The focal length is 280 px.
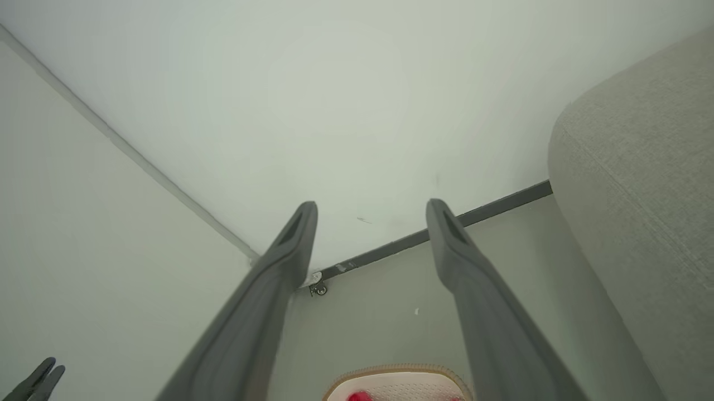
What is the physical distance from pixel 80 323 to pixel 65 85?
24.89 inches

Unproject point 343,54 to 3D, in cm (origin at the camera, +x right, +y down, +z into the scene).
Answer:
(-2.5, -29.6, 57.3)

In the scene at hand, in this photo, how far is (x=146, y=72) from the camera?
2.194 ft

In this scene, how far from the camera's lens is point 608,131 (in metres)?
0.288

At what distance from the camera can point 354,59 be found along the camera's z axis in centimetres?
57.5

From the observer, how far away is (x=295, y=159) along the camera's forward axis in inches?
29.72

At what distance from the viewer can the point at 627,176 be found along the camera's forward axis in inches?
9.78

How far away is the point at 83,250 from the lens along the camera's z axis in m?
0.642

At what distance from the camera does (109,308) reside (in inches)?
25.15

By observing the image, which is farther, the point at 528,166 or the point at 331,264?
the point at 331,264

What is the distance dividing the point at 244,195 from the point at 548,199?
0.848m

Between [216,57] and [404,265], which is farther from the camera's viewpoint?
[404,265]

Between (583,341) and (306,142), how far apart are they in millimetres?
685

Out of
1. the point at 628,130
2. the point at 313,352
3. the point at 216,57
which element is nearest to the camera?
the point at 628,130

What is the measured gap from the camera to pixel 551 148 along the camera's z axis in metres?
0.402

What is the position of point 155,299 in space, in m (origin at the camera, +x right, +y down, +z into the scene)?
(-0.529, 0.269, 0.723)

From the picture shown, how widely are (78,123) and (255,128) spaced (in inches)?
20.00

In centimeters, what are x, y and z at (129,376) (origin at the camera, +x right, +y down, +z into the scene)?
(-52.0, 41.0, 61.3)

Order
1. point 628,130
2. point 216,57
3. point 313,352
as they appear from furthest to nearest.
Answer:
point 313,352, point 216,57, point 628,130

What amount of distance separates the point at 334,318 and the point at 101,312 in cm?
58.2

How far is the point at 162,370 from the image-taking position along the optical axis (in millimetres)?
664

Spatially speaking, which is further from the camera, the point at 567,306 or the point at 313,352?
the point at 313,352

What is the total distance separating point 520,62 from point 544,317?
483 millimetres
